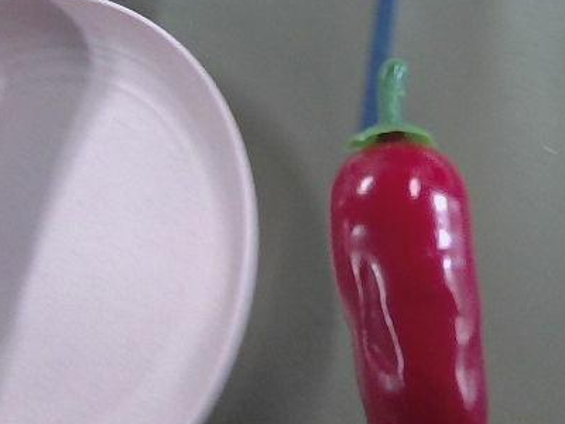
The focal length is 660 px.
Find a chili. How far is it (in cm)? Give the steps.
Position in the image: (408, 318)
Endpoints: (333, 271), (472, 255)
Size in pixels = √((472 - 333)² + (271 - 255)²) = 140 px
Physical size ≈ 3.1 cm
Depth = focal length × physical size / size in pixels = 660 × 3.1 / 140 = 14.6 cm
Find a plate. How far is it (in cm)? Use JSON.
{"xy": [98, 235], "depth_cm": 29.1}
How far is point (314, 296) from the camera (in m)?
0.277
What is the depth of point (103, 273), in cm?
28.5
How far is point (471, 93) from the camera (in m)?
0.296
